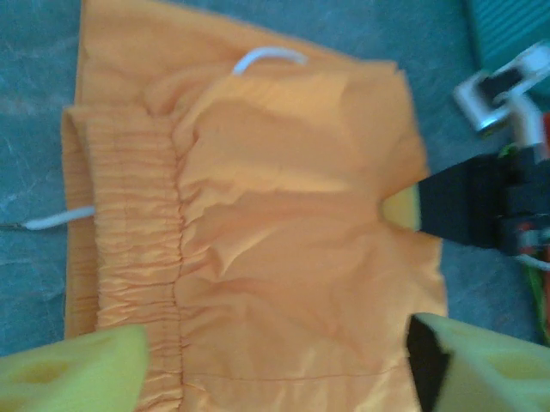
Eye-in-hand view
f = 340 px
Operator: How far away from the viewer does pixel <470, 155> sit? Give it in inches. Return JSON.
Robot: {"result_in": 15.1}
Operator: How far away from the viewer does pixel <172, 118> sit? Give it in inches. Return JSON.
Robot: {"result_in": 8.1}
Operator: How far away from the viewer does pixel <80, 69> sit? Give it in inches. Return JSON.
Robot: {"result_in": 7.9}
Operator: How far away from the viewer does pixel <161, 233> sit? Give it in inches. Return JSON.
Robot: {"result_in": 7.2}
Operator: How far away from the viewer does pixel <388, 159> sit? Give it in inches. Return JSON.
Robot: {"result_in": 11.4}
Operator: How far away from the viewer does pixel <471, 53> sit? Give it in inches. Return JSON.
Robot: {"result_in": 16.7}
